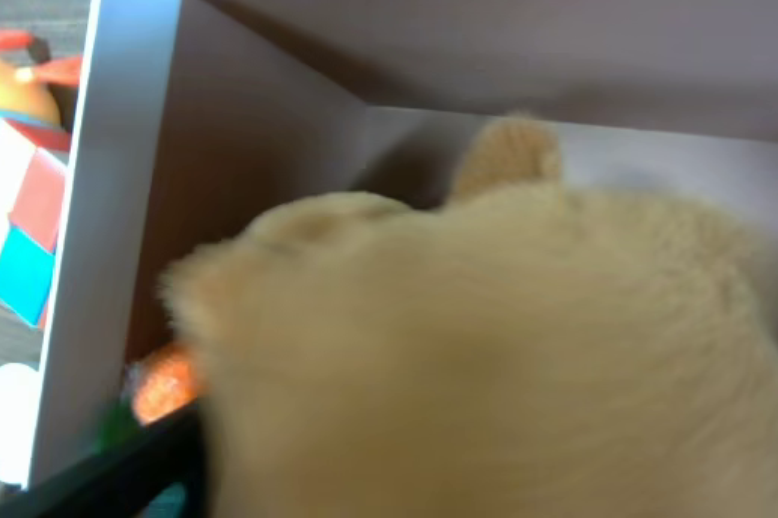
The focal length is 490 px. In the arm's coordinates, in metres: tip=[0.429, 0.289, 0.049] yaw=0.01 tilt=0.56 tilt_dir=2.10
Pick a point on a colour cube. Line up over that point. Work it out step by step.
Colour cube: pixel (26, 148)
Where the gripper would land: (456, 424)
Gap right in the picture ≈ -0.140 m
Gap up in the picture ≈ 0.066 m
Picture right, in the arm's axes = (cos(yaw), sin(yaw)) = (cos(0.01), sin(0.01)) = (1.000, 0.010)
Picture up, in the arm's axes = (-sin(yaw), cos(yaw)) = (-0.010, 1.000)
Move = gap right * picture right + gap up * picture up = -0.140 * (1.000, 0.010) + 0.066 * (-0.010, 1.000) = (-0.141, 0.065) m
New position = tip + move = (0.429, 0.289) + (-0.141, 0.065) = (0.288, 0.354) m
Distance to move = sqrt((-0.141)^2 + 0.065^2) = 0.155 m
Already lined up (within 0.02 m)? 0.155 >= 0.02, so no
